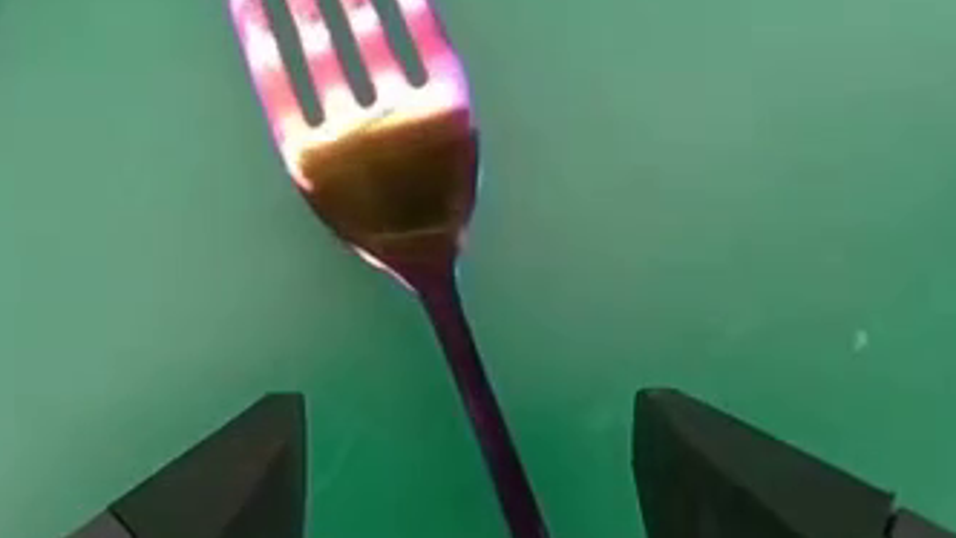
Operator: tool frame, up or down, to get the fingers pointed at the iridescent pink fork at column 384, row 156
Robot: up
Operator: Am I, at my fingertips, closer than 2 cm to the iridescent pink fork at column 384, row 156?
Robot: no
